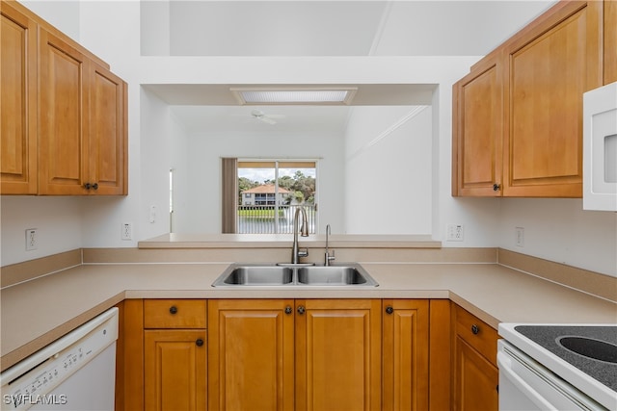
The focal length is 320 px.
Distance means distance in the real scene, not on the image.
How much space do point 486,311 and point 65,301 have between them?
1.68m

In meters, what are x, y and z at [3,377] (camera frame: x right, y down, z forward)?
(-0.84, 0.47, 0.88)

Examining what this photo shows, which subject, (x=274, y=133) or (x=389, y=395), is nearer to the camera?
(x=389, y=395)

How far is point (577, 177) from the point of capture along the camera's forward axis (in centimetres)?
112

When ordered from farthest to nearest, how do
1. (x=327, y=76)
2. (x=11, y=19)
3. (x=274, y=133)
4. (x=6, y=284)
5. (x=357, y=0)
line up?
(x=274, y=133) → (x=357, y=0) → (x=327, y=76) → (x=6, y=284) → (x=11, y=19)

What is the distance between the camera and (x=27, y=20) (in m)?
1.26

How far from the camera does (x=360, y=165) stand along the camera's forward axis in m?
5.34

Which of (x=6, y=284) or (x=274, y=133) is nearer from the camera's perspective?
(x=6, y=284)

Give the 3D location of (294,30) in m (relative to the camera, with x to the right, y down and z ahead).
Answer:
(-0.15, -1.92, 3.49)

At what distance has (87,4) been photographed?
201 cm

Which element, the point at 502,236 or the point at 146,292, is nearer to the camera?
the point at 146,292

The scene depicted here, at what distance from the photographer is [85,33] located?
6.69ft

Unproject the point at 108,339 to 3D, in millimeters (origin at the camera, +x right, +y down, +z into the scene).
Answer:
(-833, 558, 1327)

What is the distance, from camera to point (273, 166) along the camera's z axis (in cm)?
738

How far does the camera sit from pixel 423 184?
2635mm

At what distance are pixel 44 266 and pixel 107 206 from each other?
48 centimetres

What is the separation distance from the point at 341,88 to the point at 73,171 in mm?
1532

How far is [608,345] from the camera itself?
2.99 ft

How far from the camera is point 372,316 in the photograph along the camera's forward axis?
59.9 inches

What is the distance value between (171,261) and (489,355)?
182cm

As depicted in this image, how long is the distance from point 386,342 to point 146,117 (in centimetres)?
198

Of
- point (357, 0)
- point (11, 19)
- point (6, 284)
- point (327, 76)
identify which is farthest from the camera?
point (357, 0)

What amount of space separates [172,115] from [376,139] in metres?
3.84
